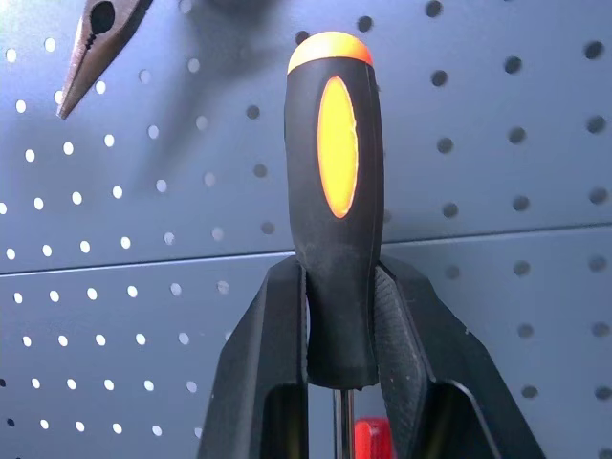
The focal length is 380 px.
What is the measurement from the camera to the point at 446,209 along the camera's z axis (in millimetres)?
152

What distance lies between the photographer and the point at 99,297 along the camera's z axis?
7.68 inches

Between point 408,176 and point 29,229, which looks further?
point 29,229

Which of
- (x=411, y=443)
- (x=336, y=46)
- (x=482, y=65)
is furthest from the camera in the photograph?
(x=482, y=65)

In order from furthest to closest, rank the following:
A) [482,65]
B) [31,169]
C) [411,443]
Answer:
[31,169] → [482,65] → [411,443]

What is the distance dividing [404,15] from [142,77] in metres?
0.12

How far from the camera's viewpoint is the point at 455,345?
6.4 cm

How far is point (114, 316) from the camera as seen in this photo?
195 millimetres

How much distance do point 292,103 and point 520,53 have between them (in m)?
0.10

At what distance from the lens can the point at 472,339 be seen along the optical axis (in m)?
0.07

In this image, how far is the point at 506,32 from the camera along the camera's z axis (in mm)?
137

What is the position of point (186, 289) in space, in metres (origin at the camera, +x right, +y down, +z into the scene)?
(-0.057, 0.028, 0.183)

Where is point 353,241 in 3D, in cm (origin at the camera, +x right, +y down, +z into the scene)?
(1.0, 0.2, 8.3)

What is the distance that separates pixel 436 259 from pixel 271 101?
9.6 cm

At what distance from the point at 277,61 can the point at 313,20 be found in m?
0.02

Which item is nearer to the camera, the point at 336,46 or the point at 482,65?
the point at 336,46

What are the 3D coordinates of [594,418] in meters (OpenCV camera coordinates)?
(0.119, 0.077, 0.154)

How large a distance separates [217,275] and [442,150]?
0.370 ft

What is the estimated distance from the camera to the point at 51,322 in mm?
205

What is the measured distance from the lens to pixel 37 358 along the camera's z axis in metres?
0.21

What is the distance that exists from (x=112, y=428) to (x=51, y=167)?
0.14m

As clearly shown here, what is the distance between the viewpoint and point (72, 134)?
186 mm

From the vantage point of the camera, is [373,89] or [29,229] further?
[29,229]
